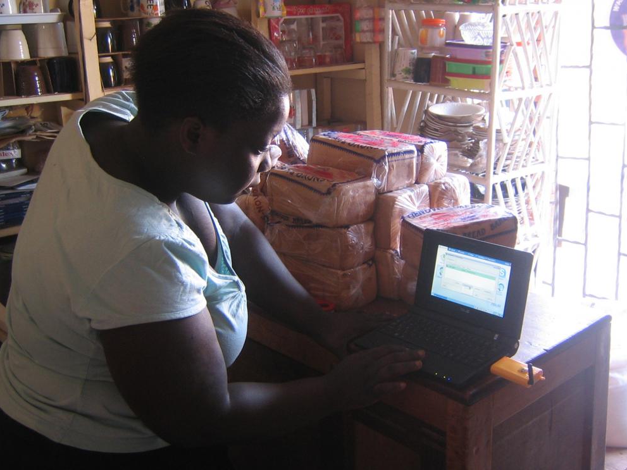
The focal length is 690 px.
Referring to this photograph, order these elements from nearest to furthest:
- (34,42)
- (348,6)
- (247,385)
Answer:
(247,385) < (34,42) < (348,6)

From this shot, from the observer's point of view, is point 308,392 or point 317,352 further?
point 317,352

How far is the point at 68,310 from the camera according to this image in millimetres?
915

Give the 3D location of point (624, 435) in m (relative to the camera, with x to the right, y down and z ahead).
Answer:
(0.93, 0.60, 2.04)

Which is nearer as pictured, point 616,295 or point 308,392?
point 308,392

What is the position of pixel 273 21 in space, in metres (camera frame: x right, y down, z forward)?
(-0.17, -0.92, 2.98)

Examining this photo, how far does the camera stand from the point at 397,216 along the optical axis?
1455mm

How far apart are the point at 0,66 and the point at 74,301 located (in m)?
1.92

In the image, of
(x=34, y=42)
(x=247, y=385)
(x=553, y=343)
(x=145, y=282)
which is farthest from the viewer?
(x=34, y=42)

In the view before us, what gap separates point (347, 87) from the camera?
350cm

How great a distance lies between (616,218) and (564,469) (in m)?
1.75

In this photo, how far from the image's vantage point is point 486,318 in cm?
119

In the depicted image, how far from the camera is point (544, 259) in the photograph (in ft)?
11.0

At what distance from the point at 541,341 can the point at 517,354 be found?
0.27 ft

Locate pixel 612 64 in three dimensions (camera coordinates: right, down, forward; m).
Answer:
(1.58, -0.90, 3.61)

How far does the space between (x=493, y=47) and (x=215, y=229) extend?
1.58m

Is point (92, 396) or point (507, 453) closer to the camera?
point (92, 396)

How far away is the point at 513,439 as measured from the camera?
1244 mm

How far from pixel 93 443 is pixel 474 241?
69 cm

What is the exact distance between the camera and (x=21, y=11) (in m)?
2.47

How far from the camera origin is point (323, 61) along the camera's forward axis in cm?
326

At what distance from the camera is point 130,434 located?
39.8 inches

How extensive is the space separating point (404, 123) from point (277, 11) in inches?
31.0
